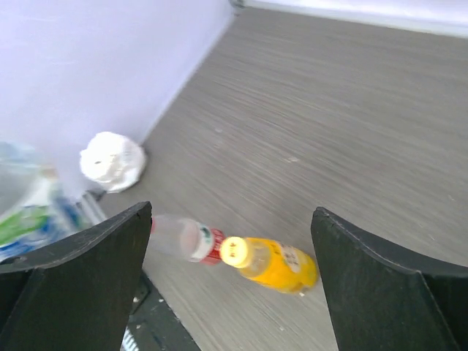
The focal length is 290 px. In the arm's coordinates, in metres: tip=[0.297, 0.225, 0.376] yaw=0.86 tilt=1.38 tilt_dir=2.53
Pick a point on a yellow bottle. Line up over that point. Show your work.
Yellow bottle: at (281, 265)
Where the gripper would land: (345, 285)
Error right in the picture: about -0.049 m
Error up in the picture: about 0.011 m
Picture right, in the arm's axes = (cos(yaw), sin(yaw)) = (cos(0.86), sin(0.86)) = (0.652, 0.758)
Picture up, in the arm's axes = (-sin(yaw), cos(yaw)) = (-0.758, 0.652)
Move = error right * picture right + error up * picture up = -0.049 * (0.652, 0.758) + 0.011 * (-0.758, 0.652) = (-0.040, -0.030) m
Target = tip + move = (0.297, 0.225) + (-0.040, -0.030) = (0.257, 0.195) m
Distance to move = sqrt((-0.040)^2 + (-0.030)^2) = 0.050 m
Already lined up (within 0.02 m)? 0.050 >= 0.02, so no
